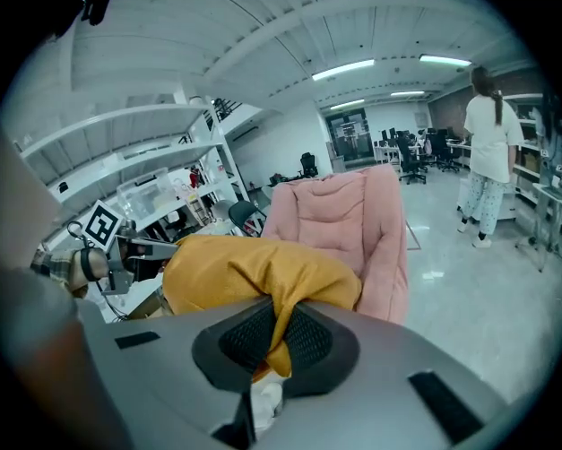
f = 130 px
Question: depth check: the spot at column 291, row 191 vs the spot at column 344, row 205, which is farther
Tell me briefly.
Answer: The spot at column 291, row 191 sits farther back.

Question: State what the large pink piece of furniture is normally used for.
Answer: It is normally used for sitting on.

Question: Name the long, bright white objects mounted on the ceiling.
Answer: Ceiling lights

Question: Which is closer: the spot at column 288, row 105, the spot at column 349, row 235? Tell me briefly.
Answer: The spot at column 349, row 235 is in front.

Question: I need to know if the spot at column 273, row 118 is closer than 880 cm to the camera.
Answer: yes

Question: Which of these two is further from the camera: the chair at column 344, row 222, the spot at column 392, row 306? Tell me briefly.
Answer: It would be the chair at column 344, row 222.

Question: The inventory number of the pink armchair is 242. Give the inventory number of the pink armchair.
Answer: 242

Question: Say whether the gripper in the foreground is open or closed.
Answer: Closed on yellow fabric

